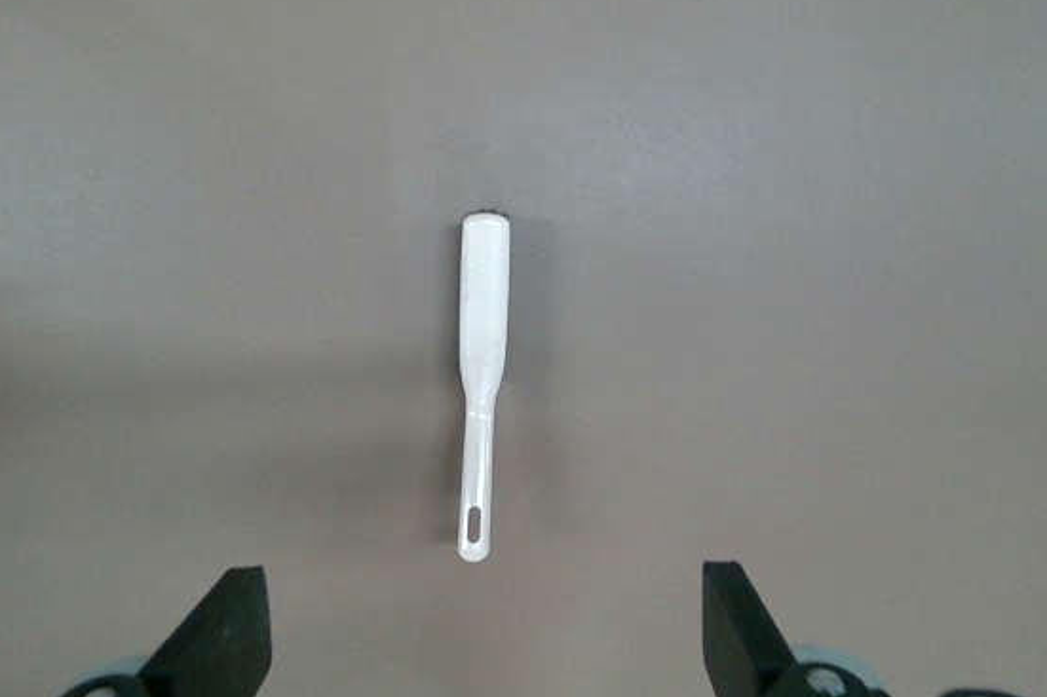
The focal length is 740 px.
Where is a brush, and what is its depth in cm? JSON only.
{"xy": [481, 363], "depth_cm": 61.5}
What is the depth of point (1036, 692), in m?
0.691
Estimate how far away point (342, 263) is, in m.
0.638
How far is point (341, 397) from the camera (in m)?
0.650
